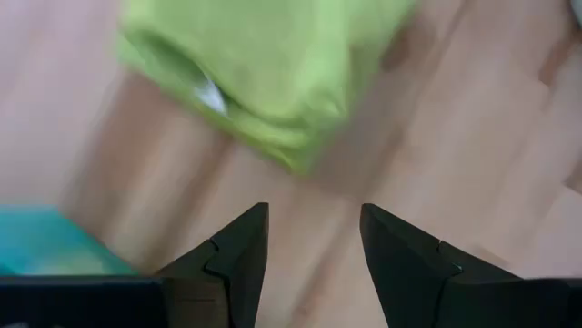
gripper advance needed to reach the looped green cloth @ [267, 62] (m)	0.107
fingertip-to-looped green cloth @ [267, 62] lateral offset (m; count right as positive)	-0.027
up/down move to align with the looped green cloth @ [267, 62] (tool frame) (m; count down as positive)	-0.054
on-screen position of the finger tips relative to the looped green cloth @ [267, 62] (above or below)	below
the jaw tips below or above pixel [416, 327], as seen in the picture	above
